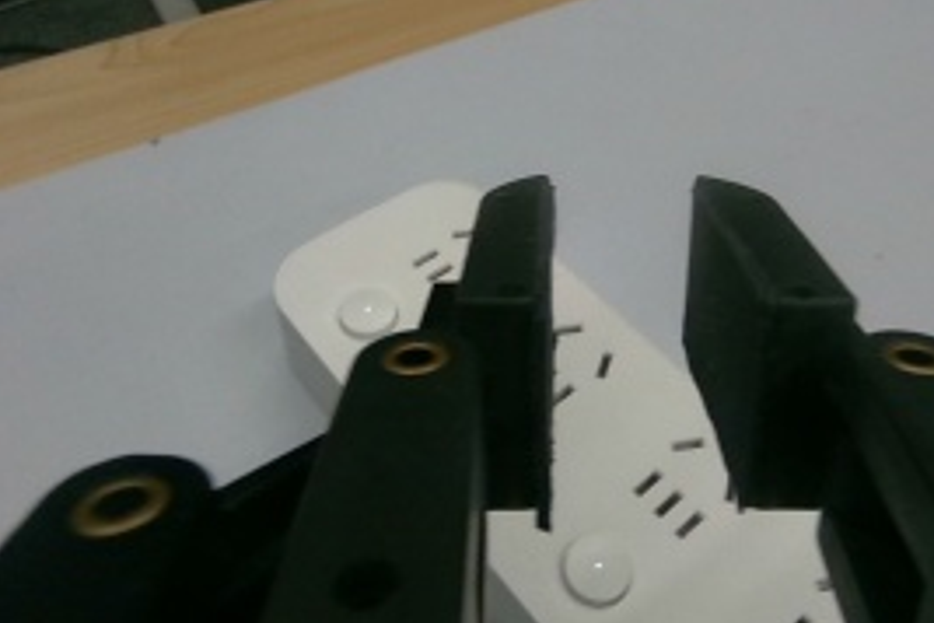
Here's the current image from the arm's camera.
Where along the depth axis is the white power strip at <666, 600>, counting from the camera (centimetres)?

Depth: 16 centimetres.

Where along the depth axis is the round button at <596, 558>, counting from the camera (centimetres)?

Depth: 16 centimetres.

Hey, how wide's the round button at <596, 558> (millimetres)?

Around 14 millimetres across.

